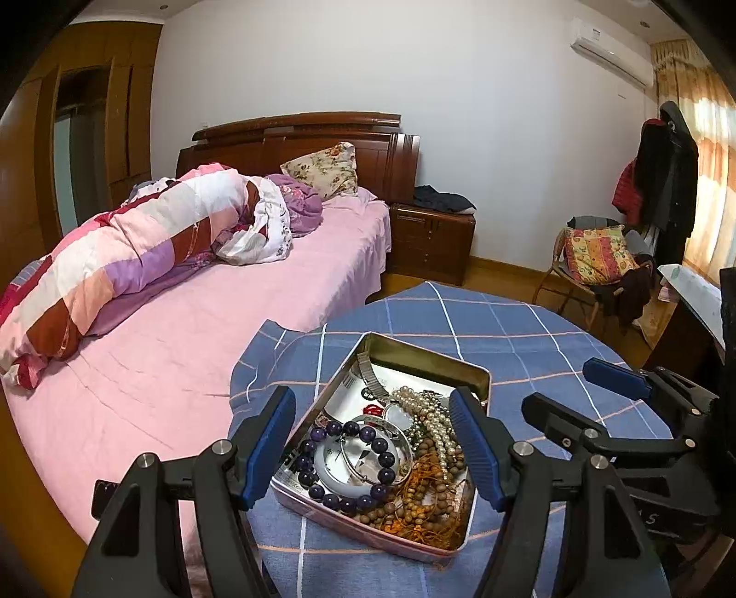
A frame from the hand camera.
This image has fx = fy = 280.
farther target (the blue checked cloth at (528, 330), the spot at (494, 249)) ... the spot at (494, 249)
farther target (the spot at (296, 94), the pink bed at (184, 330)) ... the spot at (296, 94)
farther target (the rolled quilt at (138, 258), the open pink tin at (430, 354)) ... the rolled quilt
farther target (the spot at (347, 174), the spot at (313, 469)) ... the spot at (347, 174)
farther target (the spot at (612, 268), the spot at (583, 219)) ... the spot at (583, 219)
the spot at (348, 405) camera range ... 11 in
